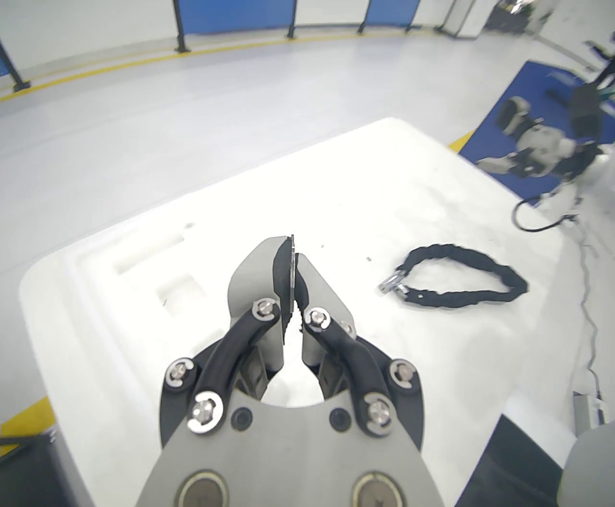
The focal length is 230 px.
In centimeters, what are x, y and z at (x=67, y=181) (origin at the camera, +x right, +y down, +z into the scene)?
(-124.0, -41.5, 117.8)

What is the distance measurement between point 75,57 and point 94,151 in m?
1.256

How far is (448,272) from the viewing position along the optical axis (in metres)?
0.419

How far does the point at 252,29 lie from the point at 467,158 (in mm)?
2811

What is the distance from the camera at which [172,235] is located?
0.337m

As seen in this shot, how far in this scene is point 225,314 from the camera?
293 millimetres

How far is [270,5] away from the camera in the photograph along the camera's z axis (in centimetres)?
232.4

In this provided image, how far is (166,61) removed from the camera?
6.531 feet

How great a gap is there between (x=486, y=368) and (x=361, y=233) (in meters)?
0.293

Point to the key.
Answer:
(293, 271)

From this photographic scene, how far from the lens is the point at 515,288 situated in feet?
1.297

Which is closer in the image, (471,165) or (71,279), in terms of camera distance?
(71,279)

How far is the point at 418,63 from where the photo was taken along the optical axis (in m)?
2.899

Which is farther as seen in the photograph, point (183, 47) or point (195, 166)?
point (183, 47)

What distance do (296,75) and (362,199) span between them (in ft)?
7.809

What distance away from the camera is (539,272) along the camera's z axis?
0.452 metres

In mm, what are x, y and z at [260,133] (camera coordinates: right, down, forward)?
(-237, -880, 1610)

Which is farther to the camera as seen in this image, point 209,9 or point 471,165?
point 209,9
